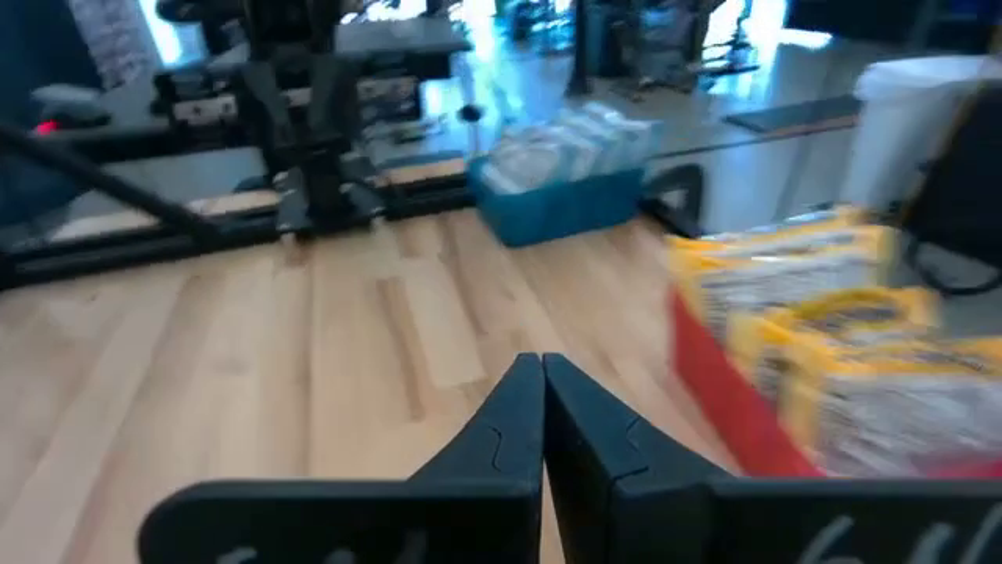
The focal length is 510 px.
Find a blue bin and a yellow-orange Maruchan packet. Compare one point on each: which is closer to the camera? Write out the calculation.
Blue bin: pixel (565, 209), depth: about 54.6 cm
Yellow-orange Maruchan packet: pixel (893, 406), depth: about 23.2 cm
Compare the depths: 23.2 < 54.6
Answer: yellow-orange Maruchan packet
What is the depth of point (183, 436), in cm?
36.6
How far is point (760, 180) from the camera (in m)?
2.564
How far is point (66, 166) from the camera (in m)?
0.519
